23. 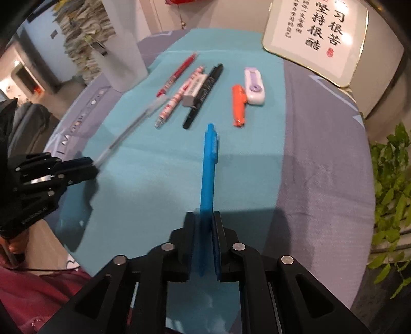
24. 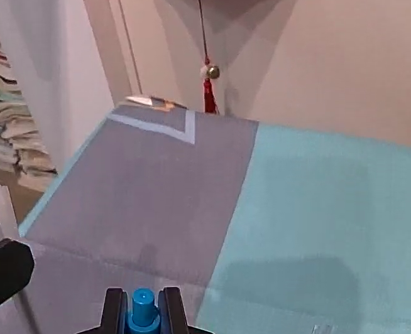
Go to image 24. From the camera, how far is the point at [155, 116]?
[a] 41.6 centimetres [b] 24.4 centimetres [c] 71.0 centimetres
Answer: a
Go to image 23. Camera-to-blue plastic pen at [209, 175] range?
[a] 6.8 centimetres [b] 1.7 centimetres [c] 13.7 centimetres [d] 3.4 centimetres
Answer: c
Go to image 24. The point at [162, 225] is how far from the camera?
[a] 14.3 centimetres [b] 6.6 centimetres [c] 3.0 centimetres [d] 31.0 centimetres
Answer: d
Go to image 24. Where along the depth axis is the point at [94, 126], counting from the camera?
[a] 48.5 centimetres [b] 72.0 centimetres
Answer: b
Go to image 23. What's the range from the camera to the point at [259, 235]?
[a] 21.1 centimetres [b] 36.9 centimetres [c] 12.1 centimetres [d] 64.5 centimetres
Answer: c
